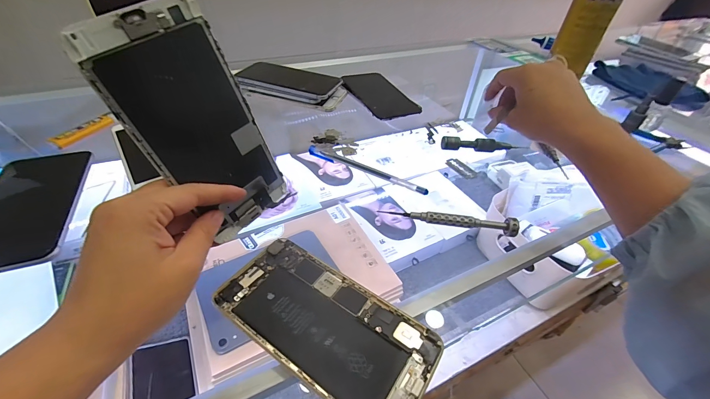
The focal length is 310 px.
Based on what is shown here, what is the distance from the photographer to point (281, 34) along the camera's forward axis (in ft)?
6.769

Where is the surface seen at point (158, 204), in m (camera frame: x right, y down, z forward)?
(-0.112, 0.003, 0.180)

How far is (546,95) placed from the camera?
29.0 cm

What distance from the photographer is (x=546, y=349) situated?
1.070 m

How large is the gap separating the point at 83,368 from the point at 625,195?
1.250 ft

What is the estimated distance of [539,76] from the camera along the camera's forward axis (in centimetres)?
29.7

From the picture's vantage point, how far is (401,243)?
0.581 metres

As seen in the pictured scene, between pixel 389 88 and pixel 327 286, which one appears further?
pixel 389 88

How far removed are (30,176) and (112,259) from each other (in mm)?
375

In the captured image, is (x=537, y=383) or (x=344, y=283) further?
(x=537, y=383)

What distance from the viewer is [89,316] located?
0.518ft

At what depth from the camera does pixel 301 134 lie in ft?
2.296

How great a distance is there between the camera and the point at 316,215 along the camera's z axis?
0.581 m

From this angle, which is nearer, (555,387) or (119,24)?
(119,24)

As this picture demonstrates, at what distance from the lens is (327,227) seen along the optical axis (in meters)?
0.557

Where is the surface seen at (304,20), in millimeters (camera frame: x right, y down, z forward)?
(-330, -1167, 2052)

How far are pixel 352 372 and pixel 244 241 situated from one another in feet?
1.234

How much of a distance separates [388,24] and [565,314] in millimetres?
2083

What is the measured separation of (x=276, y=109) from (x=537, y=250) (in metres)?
0.586

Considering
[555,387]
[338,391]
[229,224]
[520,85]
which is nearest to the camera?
[338,391]

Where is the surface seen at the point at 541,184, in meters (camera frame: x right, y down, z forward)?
(0.342, -0.027, 0.577)

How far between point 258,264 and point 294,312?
0.054 m

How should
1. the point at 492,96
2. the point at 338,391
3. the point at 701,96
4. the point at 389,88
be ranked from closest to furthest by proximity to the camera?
the point at 338,391
the point at 492,96
the point at 389,88
the point at 701,96
